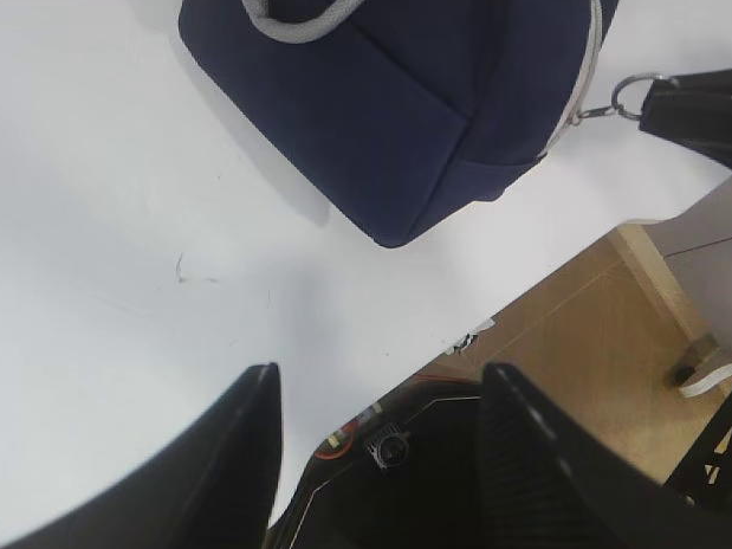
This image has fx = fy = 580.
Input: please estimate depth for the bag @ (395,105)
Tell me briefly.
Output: Estimated at 314 millimetres.
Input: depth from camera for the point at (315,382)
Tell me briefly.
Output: Roughly 416 millimetres.
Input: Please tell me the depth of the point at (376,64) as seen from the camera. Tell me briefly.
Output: Depth: 308 millimetres.
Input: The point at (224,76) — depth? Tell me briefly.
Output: Estimated at 386 millimetres.
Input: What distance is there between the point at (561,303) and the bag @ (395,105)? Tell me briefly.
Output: Straight line: 1086 millimetres.
